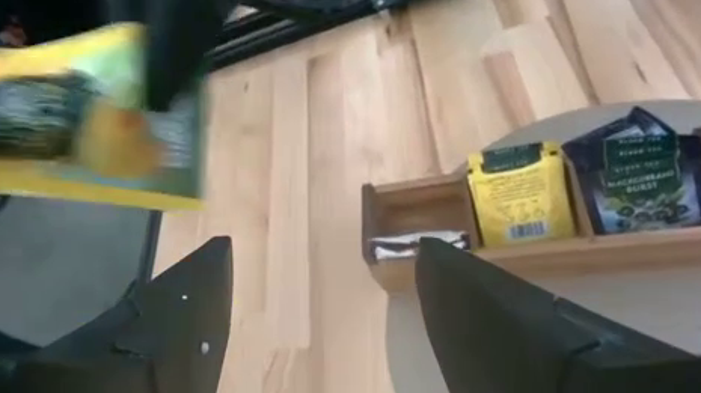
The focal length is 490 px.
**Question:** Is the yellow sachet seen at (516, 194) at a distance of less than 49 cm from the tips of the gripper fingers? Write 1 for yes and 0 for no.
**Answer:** 1

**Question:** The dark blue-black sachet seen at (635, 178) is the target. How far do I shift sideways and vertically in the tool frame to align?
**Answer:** 23.2 cm to the right / 6.4 cm down

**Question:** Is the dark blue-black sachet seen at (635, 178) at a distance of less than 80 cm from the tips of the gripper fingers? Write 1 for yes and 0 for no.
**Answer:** 1

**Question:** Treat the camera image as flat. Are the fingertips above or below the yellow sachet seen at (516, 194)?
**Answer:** below

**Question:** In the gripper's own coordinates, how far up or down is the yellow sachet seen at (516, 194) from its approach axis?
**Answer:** 9.0 cm down

